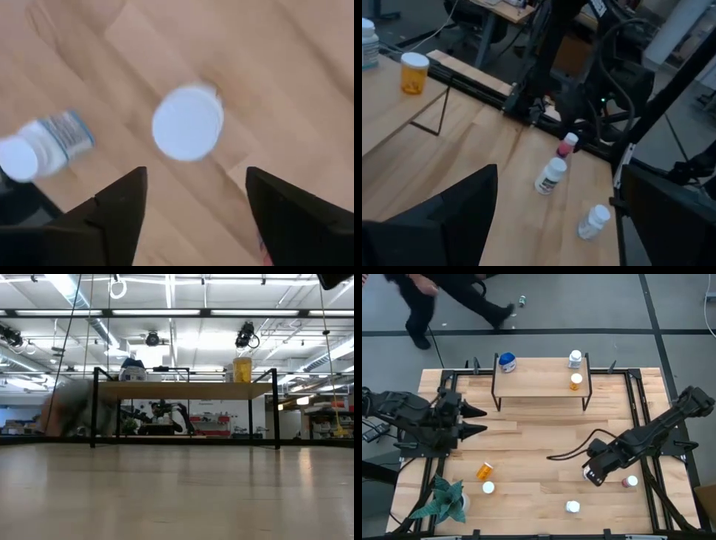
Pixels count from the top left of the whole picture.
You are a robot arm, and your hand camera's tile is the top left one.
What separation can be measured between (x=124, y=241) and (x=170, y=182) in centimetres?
19.1

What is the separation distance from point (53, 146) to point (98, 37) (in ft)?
0.381

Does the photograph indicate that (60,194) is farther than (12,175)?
Yes

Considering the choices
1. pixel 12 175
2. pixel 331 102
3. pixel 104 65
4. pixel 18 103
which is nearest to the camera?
pixel 12 175

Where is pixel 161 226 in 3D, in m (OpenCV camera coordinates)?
(-0.018, 0.109, 0.279)

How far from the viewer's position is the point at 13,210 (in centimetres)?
31.3

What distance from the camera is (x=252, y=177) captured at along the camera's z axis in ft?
0.325

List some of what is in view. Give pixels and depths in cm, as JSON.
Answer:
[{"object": "round white cap", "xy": [187, 121], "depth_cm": 14.5}]

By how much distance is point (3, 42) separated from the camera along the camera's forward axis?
0.853 feet

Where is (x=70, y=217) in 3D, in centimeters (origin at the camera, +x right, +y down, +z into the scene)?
(-2.8, 2.2, 6.1)

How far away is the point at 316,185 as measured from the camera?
0.773 ft

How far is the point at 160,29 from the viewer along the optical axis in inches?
8.95

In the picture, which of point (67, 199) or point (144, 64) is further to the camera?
point (67, 199)

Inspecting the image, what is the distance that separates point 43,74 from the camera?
0.260 metres

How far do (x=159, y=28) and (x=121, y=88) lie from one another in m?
0.070

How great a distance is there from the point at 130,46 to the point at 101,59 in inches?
1.33

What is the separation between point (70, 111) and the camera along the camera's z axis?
0.265m

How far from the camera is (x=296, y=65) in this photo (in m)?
0.213
